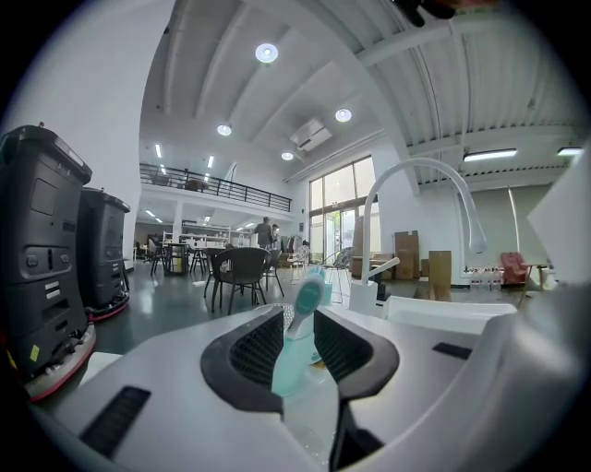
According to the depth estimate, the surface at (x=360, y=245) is 4.19m from the camera.
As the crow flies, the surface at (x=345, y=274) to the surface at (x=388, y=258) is 1.25m.
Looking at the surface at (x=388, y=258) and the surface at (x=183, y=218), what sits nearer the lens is the surface at (x=388, y=258).
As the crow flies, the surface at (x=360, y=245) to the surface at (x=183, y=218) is 6.17m.
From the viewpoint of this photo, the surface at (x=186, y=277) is 2.45m away.
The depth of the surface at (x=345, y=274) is 3.83m.
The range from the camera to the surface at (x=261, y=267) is 1.21m.
